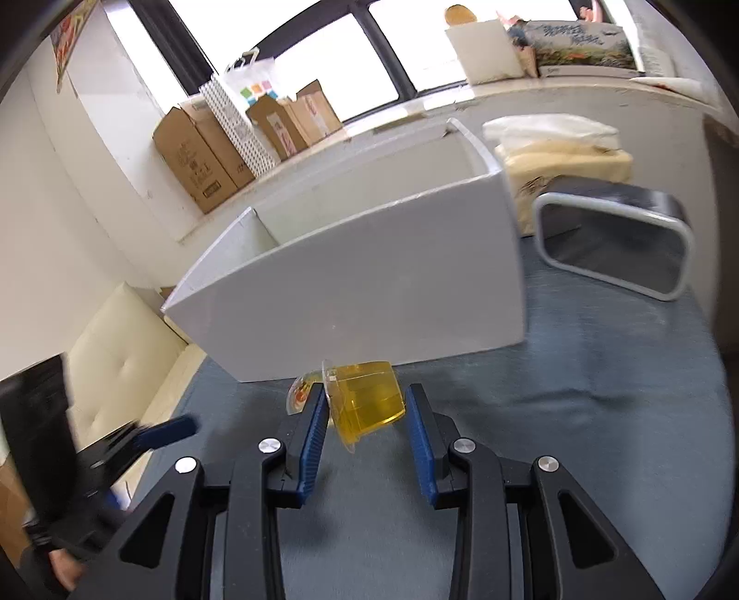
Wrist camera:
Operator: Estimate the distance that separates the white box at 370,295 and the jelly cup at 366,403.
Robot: 6.5 cm
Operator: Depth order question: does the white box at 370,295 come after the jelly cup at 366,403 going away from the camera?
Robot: Yes
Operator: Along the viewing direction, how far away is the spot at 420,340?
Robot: 18.7 cm
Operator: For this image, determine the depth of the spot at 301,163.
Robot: 46.2 cm
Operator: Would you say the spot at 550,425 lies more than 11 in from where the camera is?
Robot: No
